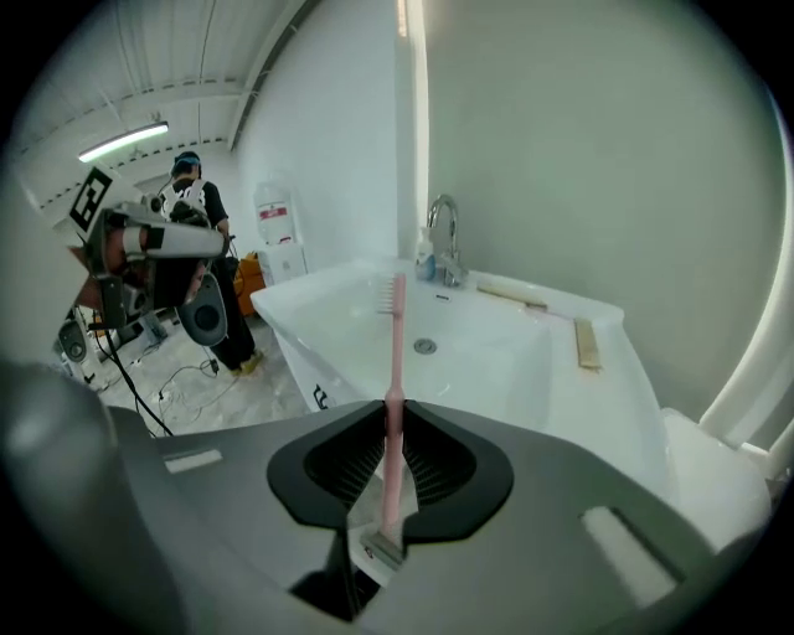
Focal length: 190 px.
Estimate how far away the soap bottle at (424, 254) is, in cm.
59.2
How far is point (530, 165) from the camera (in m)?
0.43
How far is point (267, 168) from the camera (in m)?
1.28
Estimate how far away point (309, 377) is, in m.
0.52
